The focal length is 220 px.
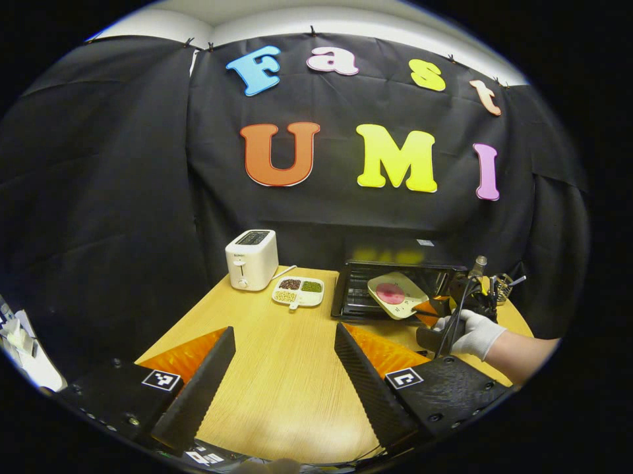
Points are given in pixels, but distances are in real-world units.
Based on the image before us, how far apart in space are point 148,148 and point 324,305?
81.9cm

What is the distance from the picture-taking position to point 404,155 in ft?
2.381

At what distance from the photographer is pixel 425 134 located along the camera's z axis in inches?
26.95

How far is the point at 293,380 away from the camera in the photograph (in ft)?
1.039

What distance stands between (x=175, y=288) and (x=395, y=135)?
1.137 meters

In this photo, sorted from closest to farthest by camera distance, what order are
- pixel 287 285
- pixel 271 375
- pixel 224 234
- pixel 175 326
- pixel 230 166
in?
pixel 271 375, pixel 175 326, pixel 287 285, pixel 230 166, pixel 224 234

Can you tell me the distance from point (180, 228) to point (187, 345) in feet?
2.479

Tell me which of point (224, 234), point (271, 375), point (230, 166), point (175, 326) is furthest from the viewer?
point (224, 234)

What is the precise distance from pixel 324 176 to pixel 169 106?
0.685 meters

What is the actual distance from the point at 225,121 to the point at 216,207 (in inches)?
16.35

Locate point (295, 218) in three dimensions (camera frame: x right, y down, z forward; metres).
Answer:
(-0.081, -0.079, 0.801)

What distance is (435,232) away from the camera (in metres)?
0.774

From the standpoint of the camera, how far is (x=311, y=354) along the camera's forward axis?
39.1cm

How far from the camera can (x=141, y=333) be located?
20.62 inches

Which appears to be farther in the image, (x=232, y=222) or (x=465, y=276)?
(x=232, y=222)

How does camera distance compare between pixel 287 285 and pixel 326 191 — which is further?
pixel 326 191

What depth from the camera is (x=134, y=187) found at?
0.475 m

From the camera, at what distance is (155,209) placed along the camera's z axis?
1.872 ft

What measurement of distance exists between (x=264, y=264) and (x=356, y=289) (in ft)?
0.925

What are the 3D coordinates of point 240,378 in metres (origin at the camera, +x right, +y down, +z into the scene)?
(-0.135, 0.314, 0.299)

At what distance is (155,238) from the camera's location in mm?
592

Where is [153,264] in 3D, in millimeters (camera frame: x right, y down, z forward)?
(-587, 115, 590)

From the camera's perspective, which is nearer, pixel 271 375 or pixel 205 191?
pixel 271 375
